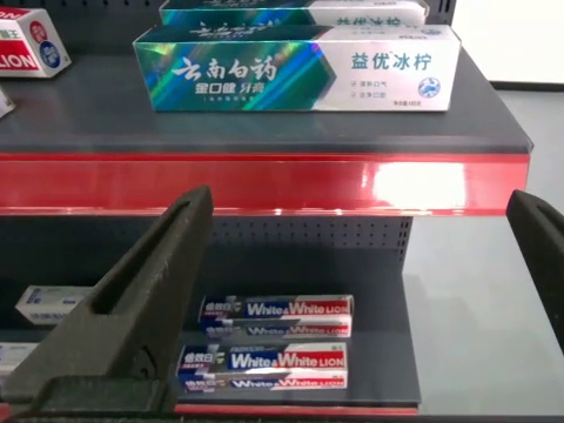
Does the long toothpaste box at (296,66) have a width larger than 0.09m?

Nope.

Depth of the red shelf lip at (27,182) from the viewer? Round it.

0.25m.

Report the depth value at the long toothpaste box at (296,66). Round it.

0.26m.

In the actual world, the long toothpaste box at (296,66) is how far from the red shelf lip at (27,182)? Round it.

0.19m.

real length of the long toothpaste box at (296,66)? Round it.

0.21m.

